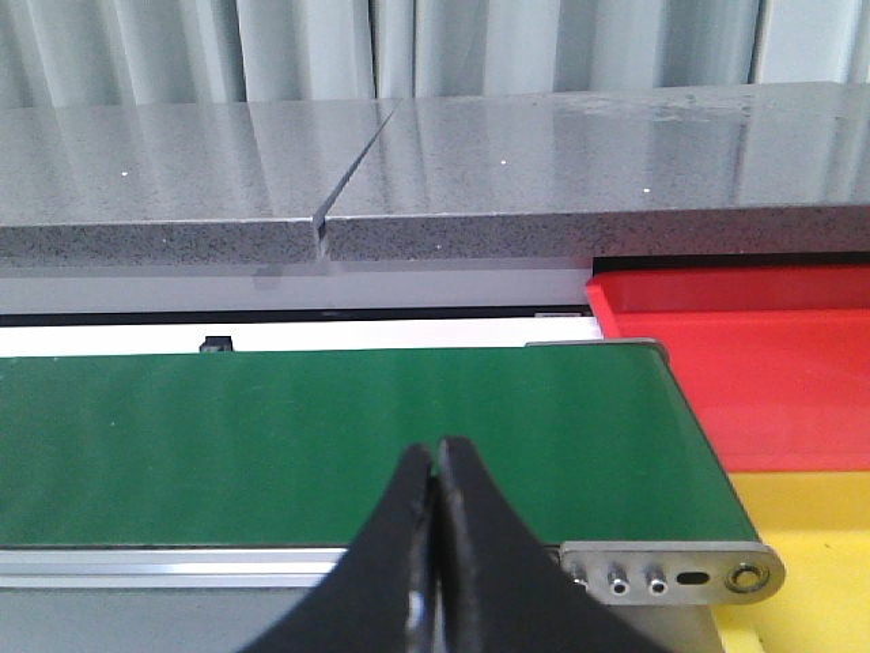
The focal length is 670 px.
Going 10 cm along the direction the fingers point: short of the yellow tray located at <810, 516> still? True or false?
true
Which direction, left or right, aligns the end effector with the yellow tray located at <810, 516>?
right
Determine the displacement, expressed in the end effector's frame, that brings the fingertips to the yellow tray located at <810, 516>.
right by 18.5 cm, down by 14.3 cm and forward by 18.3 cm
